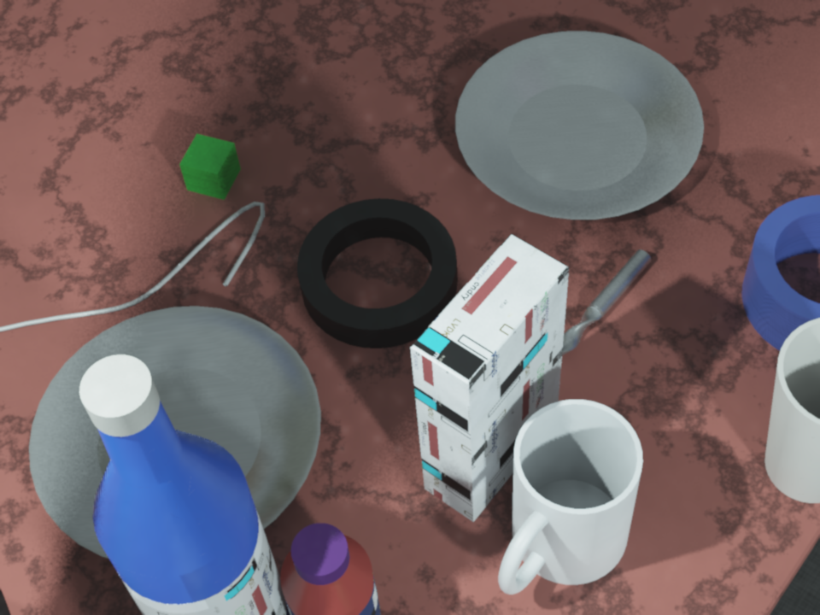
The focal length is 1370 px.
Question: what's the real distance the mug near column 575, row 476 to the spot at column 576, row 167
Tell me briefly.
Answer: 25.1 cm

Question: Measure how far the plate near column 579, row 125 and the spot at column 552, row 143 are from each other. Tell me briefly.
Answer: Straight line: 2.7 cm.

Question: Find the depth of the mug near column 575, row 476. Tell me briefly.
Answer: Looks like 85.6 cm.

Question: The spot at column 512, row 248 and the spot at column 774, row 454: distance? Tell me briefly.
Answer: It comes to 21.8 cm.

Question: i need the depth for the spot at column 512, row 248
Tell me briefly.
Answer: 75.2 cm or so.

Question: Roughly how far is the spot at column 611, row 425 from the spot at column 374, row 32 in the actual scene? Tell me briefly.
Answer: Roughly 44.1 cm in a straight line.

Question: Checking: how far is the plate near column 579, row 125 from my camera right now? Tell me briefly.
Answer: It's about 101.8 cm away.

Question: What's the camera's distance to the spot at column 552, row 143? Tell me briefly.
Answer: The camera is 101.0 cm from the spot at column 552, row 143.

